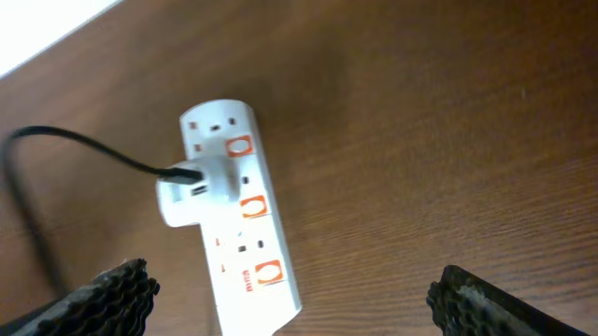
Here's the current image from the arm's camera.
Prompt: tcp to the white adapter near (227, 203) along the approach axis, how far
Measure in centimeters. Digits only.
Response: 12.7

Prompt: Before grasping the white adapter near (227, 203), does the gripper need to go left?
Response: yep

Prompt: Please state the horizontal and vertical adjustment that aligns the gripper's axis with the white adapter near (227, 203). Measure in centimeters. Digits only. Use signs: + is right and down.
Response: -5.3, 5.1

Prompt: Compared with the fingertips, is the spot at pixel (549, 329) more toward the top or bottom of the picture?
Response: bottom

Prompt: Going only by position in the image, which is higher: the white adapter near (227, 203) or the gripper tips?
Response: the white adapter near (227, 203)

